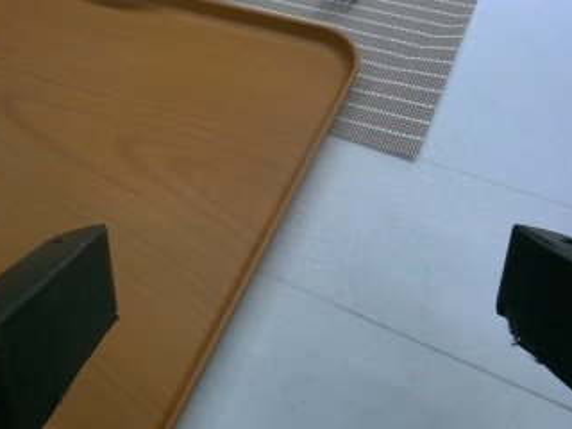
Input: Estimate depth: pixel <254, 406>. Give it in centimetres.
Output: 15.6 centimetres.
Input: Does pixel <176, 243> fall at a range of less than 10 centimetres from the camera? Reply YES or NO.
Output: NO.
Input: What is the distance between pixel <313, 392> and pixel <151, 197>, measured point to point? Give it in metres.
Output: 0.124 metres.
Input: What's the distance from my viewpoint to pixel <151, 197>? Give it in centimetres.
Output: 20.2 centimetres.
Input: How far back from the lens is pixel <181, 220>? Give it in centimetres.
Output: 19.5 centimetres.
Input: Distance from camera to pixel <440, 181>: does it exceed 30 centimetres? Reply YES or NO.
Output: NO.
